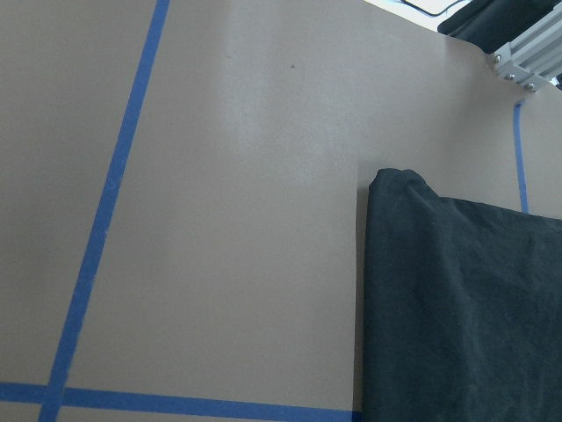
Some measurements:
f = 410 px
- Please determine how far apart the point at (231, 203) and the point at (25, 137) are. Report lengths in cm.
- 14.4 cm
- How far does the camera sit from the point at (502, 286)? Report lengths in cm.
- 38.0 cm
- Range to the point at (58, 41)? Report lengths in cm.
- 29.6 cm
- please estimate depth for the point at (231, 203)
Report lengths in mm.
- 310 mm
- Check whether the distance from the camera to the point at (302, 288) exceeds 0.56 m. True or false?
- false
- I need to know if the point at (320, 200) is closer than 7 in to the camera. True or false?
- false
